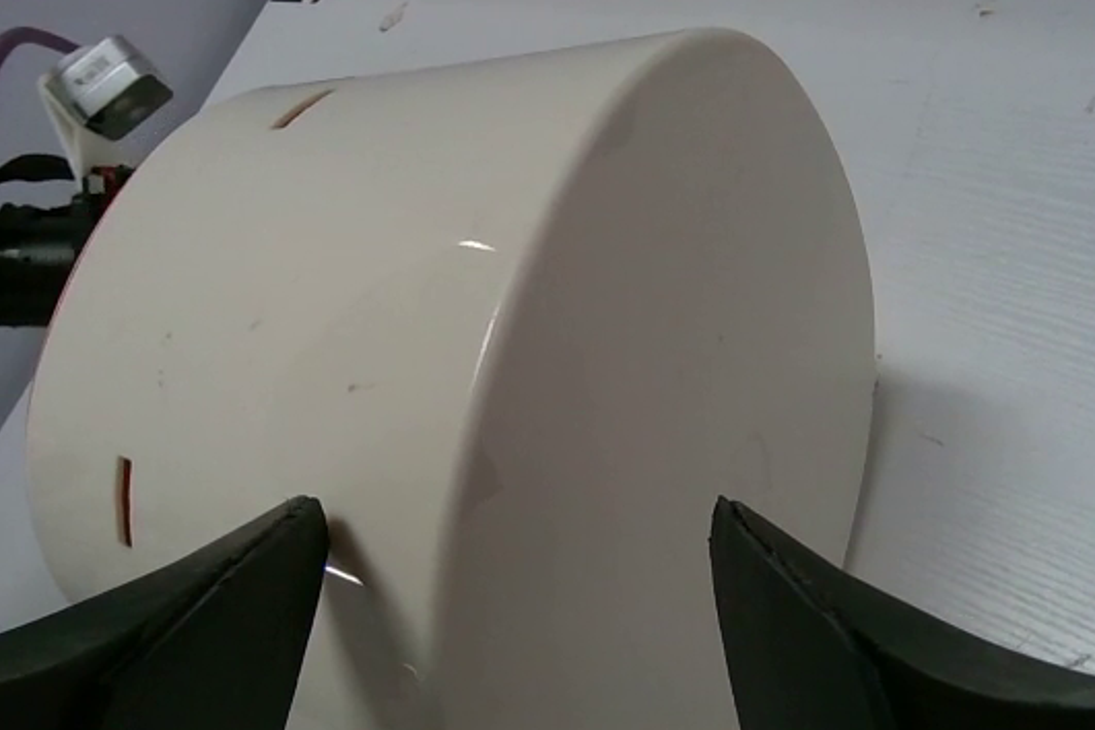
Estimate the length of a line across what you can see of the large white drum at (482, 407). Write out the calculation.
Real size: about 27.3 cm
Edge pixels: (84, 254), (844, 547)
Size in pixels = sqrt((844 - 84)^2 + (547 - 254)^2) = 815 px
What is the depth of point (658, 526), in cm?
19.5
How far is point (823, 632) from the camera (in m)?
0.091
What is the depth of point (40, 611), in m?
0.676
